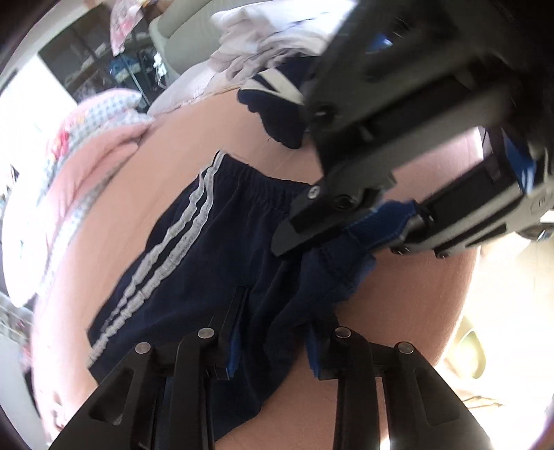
### So how far away from us is point <103, 155> in this picture? A rough figure will do.
52 centimetres

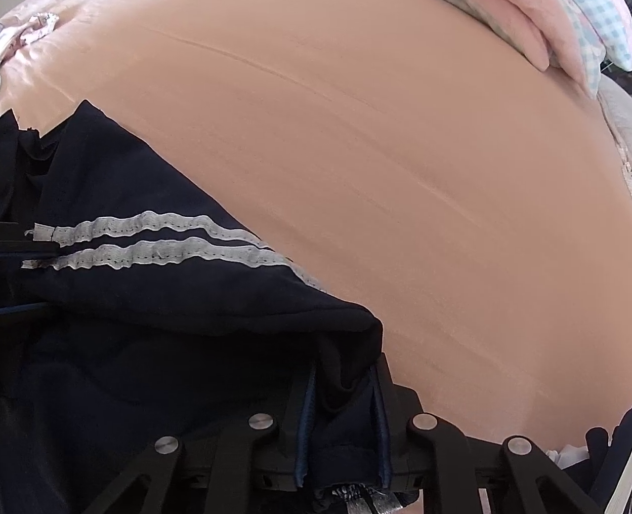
### So how far away from us is point <378, 124> in this picture? A rough figure will do.
19 centimetres

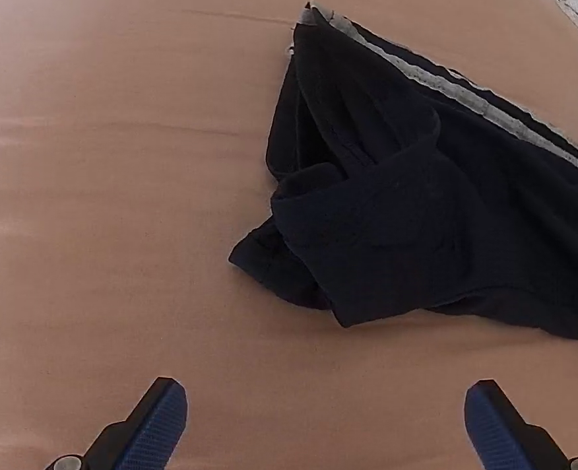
### So how far away from us is point <49, 216> in this picture? A rough figure will do.
16 centimetres

